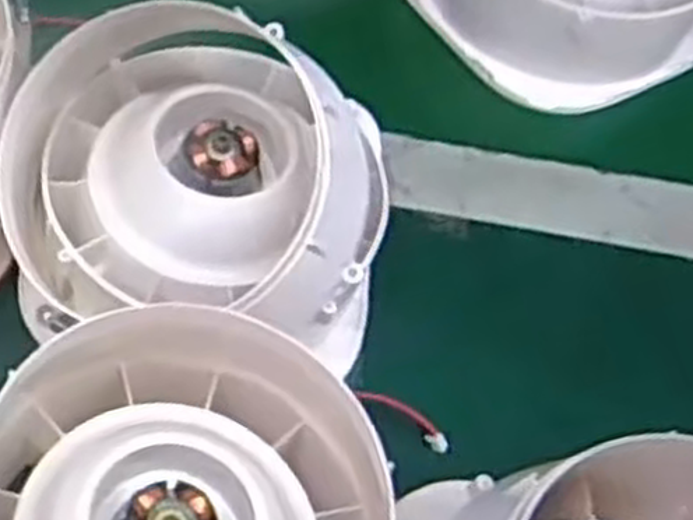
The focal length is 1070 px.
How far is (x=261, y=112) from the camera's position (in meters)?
0.402

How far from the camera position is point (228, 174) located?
0.384m

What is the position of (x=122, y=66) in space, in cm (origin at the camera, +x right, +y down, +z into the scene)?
(-9.0, -7.8, 42.2)

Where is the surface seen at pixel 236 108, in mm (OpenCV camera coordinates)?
(-42, -57, 400)

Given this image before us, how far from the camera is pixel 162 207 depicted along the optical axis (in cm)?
37.7

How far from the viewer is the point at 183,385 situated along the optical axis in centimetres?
35.9

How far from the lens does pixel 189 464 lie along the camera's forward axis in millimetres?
335

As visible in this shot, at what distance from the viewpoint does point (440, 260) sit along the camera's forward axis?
1.540 ft

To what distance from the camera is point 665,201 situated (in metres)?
0.511

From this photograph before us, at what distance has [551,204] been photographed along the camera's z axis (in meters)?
0.493

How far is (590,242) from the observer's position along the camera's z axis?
48.8 centimetres

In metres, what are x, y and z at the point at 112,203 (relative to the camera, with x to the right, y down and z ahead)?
(-0.085, -0.021, 0.383)
